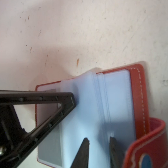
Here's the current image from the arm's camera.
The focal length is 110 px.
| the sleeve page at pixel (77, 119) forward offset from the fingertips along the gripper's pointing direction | 3 centimeters |
